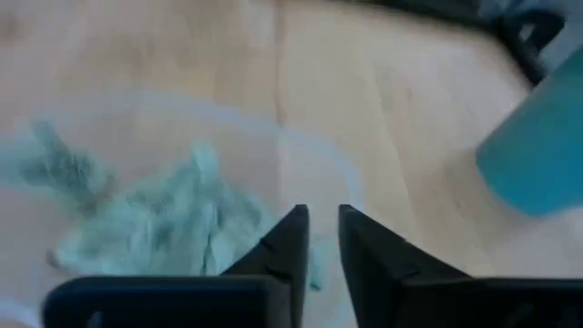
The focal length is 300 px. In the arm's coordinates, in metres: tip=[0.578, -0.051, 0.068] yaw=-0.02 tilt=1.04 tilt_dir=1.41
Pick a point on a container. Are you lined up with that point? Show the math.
Container: at (138, 128)
Going straight down, the gripper lands at: (283, 273)
Offset right in the image ≈ -0.100 m
Offset up in the image ≈ 0.083 m
Image right, in the arm's axes = (cos(yaw), sin(yaw)) = (cos(-0.02), sin(-0.02)) = (1.000, -0.020)
Image up, in the arm's axes = (-sin(yaw), cos(yaw)) = (0.020, 1.000)
Move = offset right * image right + offset up * image up = -0.100 * (1.000, -0.020) + 0.083 * (0.020, 1.000) = (-0.098, 0.085) m
New position = tip + move = (0.578, -0.051) + (-0.098, 0.085) = (0.480, 0.034) m
Distance to move = sqrt((-0.098)^2 + 0.085^2) = 0.130 m
Lined up (within 0.02 m)? 0.130 >= 0.02, so no
